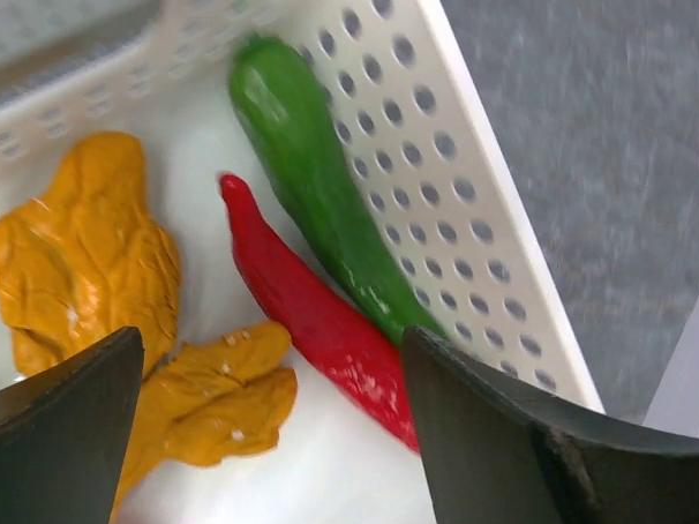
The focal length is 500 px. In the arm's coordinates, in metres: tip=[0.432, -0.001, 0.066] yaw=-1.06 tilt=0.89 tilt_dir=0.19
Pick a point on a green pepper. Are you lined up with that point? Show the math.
Green pepper: at (273, 87)
Spot straight below the gripper: (224, 313)
Gap right in the picture ≈ 0.008 m
Gap up in the picture ≈ 0.079 m
Picture right, in the arm's axes = (cos(yaw), sin(yaw)) = (cos(-1.06), sin(-1.06)) = (0.489, -0.872)
Picture up, in the arm's axes = (-sin(yaw), cos(yaw)) = (0.872, 0.489)
Move = gap right × picture right + gap up × picture up = 0.008 × (0.489, -0.872) + 0.079 × (0.872, 0.489) = (0.073, 0.032) m
Target = tip + move = (0.432, -0.001) + (0.073, 0.032) = (0.505, 0.031) m
Distance to move = √(0.073² + 0.032²) = 0.080 m
Lined up (within 0.02 m)? 0.080 ≥ 0.02, so no
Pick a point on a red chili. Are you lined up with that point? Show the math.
Red chili: at (338, 341)
Spot straight below the gripper: (224, 313)
Gap right in the picture ≈ 0.039 m
Gap up in the picture ≈ -0.009 m
Picture right, in the arm's axes = (cos(yaw), sin(yaw)) = (cos(-1.06), sin(-1.06)) = (0.489, -0.872)
Picture up, in the arm's axes = (-sin(yaw), cos(yaw)) = (0.872, 0.489)
Move = gap right × picture right + gap up × picture up = 0.039 × (0.489, -0.872) + (-0.009) × (0.872, 0.489) = (0.011, -0.038) m
Target = tip + move = (0.432, -0.001) + (0.011, -0.038) = (0.443, -0.039) m
Distance to move = √(0.011² + (-0.038)²) = 0.040 m
Lined up (within 0.02 m)? 0.040 ≥ 0.02, so no
